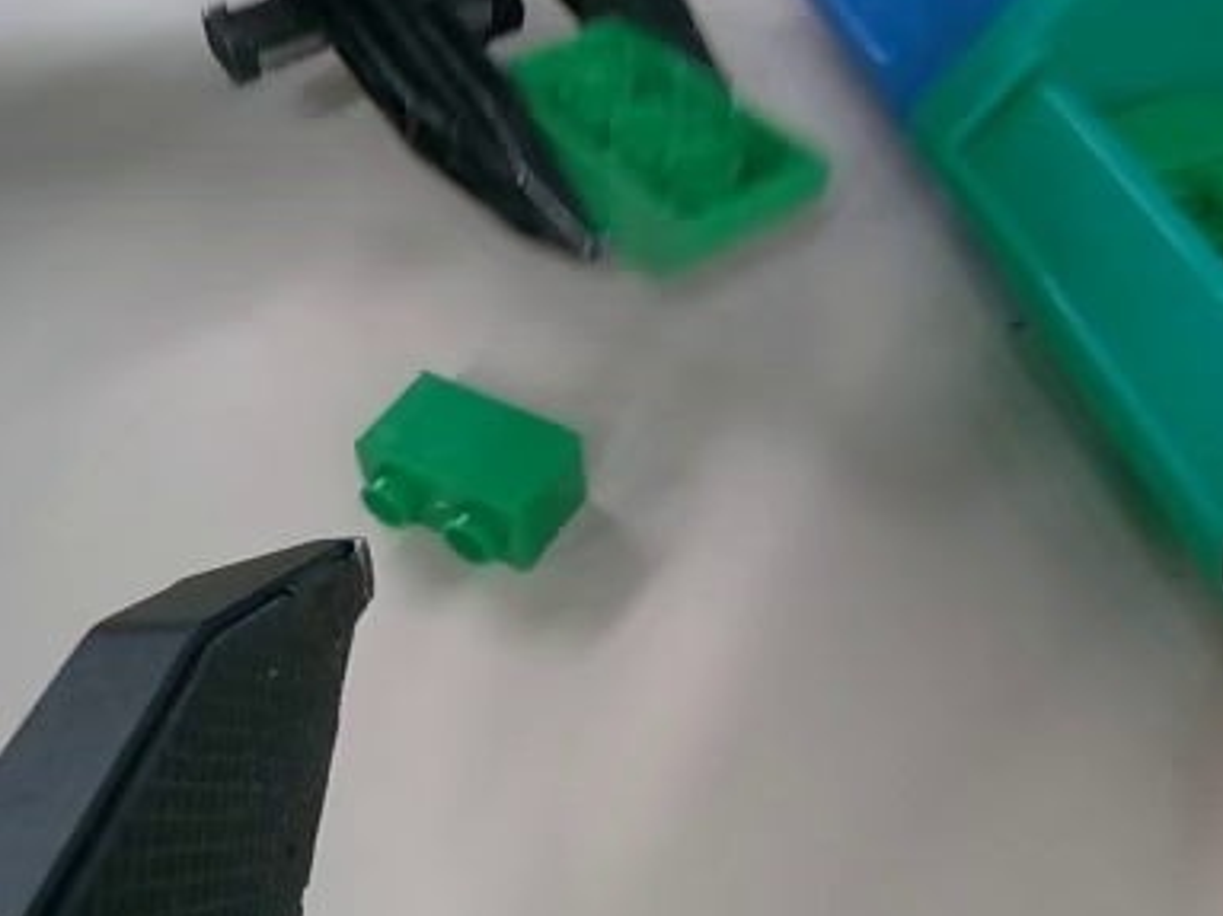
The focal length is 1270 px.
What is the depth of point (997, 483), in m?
0.224
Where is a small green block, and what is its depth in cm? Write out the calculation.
Position in the image: (467, 467)
Endpoints: (372, 427), (569, 518)
Size in pixels = √((569 - 372)² + (518 - 427)²) = 217 px
True size ≈ 3.5 cm
Distance from the camera = focal length · true size / size in pixels = 1270 · 3.5 / 217 = 20.5 cm
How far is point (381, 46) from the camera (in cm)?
23.5
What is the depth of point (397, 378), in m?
0.232
